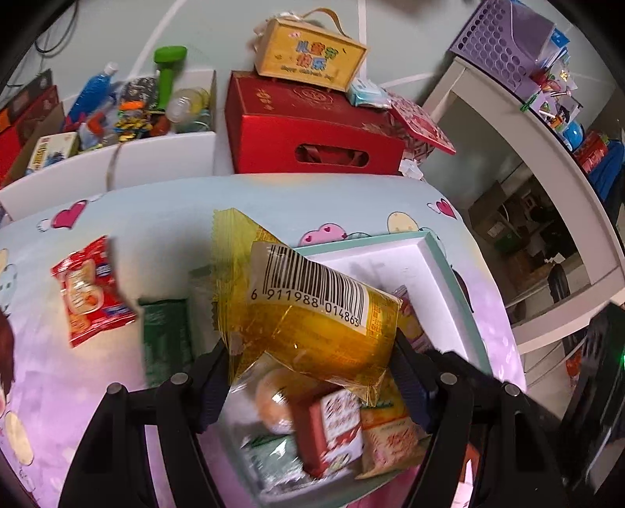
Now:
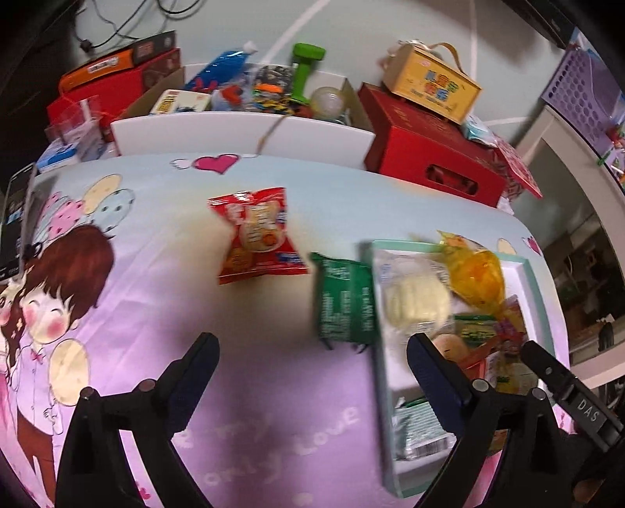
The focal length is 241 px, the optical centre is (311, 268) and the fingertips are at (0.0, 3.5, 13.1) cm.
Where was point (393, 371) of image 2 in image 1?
[237, 406]
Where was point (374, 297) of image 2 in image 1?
[189, 339]
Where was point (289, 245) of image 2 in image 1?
[112, 298]
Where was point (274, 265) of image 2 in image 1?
[105, 320]
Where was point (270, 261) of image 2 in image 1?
[101, 317]
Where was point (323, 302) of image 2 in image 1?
[145, 352]
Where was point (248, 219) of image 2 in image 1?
[69, 287]
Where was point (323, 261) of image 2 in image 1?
[144, 307]
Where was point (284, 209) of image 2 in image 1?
[105, 261]
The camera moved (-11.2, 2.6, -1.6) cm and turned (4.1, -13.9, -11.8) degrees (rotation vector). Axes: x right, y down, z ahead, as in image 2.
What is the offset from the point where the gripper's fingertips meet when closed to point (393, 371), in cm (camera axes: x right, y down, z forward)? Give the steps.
Match in image 1: (237, 406)
Lens distortion: too large to triangulate
Depth by eye ≈ 18.4 cm
Right of the camera ≈ 7.0 cm
Down from the camera ≈ 8.7 cm
Offset = (right, down, depth) - fingertips = (7.0, 8.7, 18.4) - (0.0, 3.5, 13.1) = (7.0, 5.2, 5.3) cm
Between the fingers? no
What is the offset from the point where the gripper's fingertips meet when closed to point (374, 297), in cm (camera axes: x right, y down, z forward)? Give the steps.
Match in image 1: (189, 339)
Lens distortion: too large to triangulate
Depth by eye ≈ 19.2 cm
Right of the camera = (x - centre x) × depth / focal length = (374 - 311) × 19.2 / 241 = 5.0 cm
Down from the camera = (y - centre y) × depth / focal length = (297 - 268) × 19.2 / 241 = 2.3 cm
Offset = (right, down, depth) - fingertips = (5.0, 2.3, 19.2) - (0.0, 3.5, 13.1) = (5.0, -1.2, 6.1) cm
Between the fingers? no
